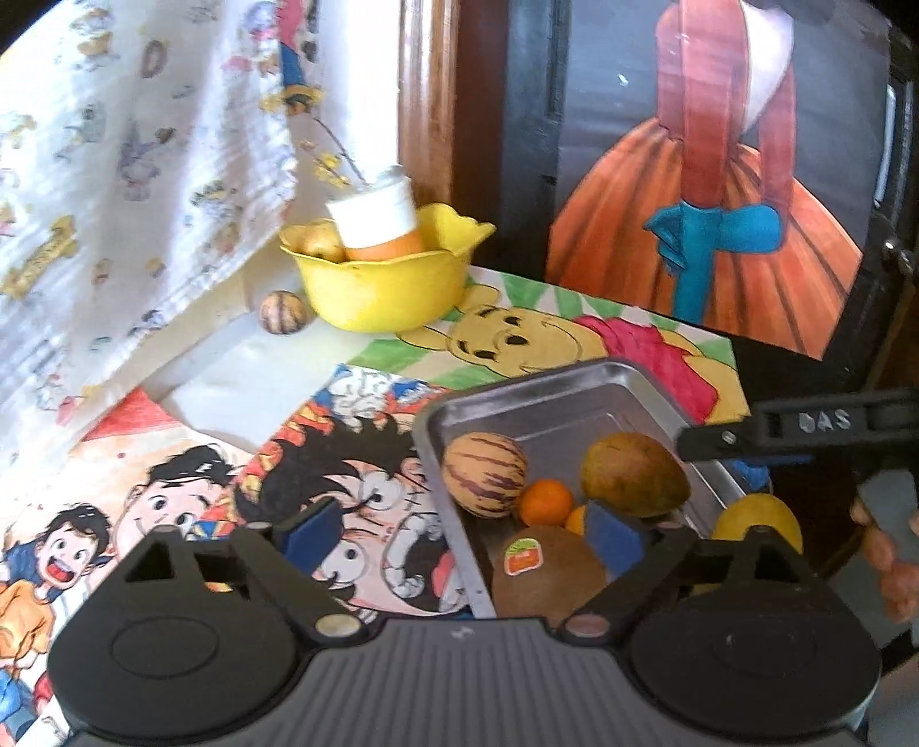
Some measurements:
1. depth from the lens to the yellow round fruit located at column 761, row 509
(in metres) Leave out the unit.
0.188
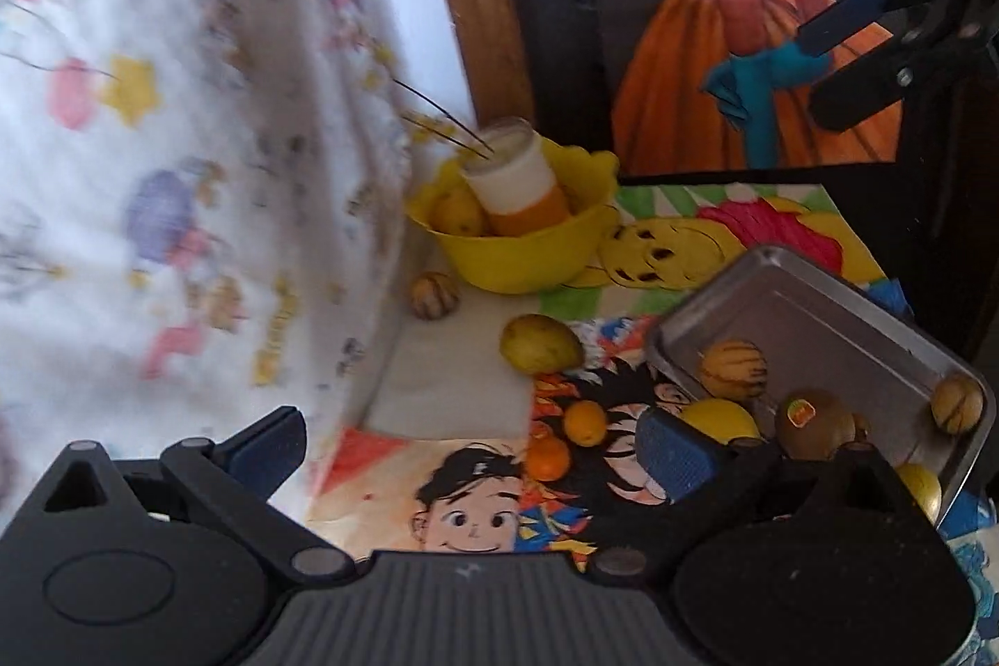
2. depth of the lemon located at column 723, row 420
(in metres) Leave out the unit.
0.304
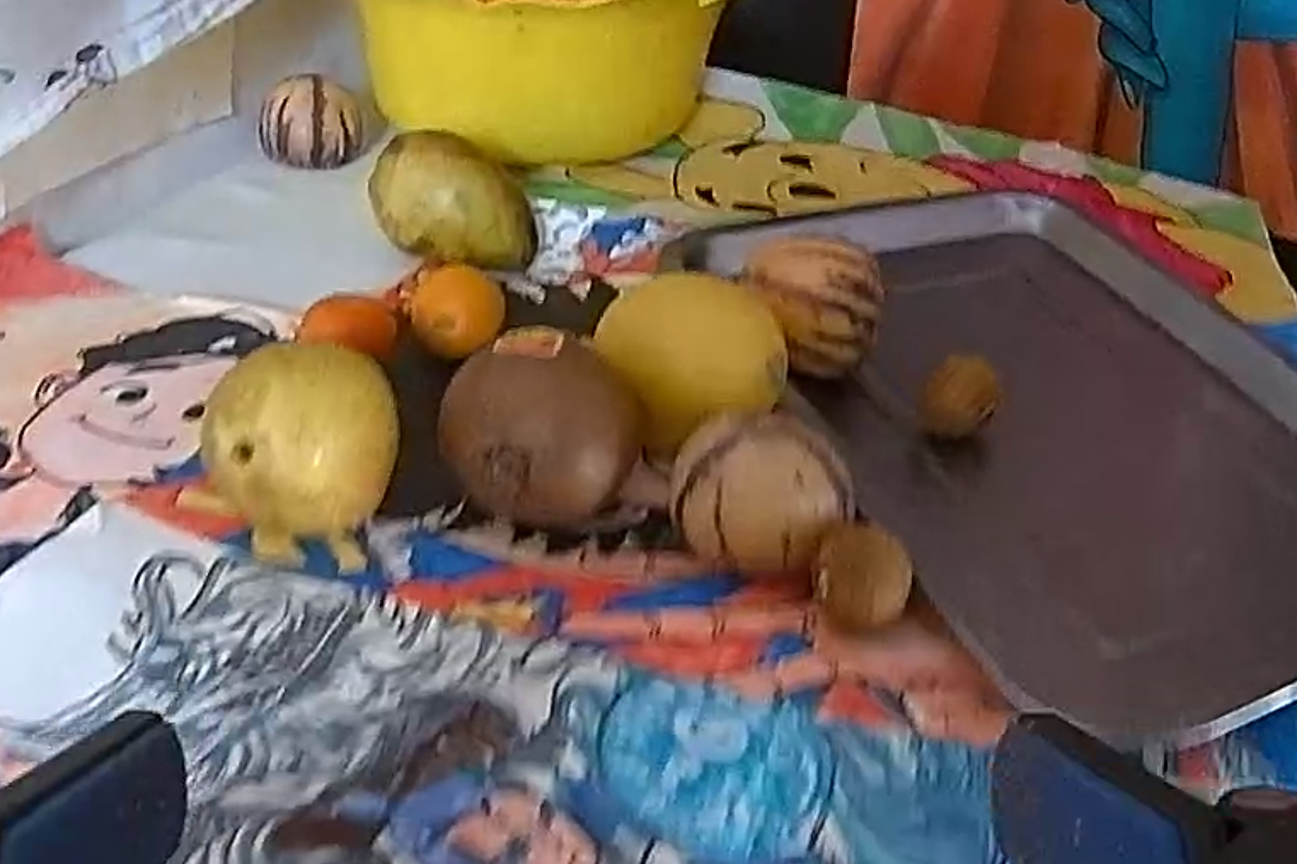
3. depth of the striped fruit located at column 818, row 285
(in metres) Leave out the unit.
0.407
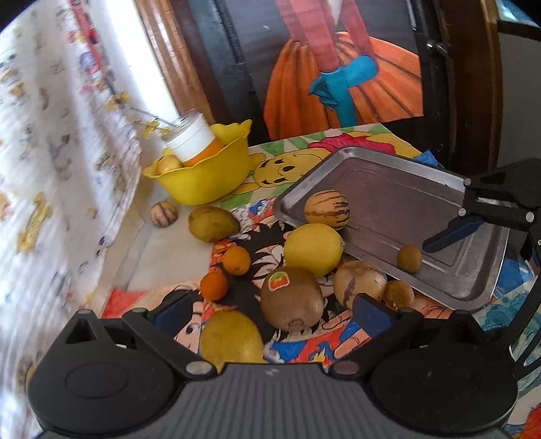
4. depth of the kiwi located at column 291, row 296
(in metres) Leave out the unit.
0.202
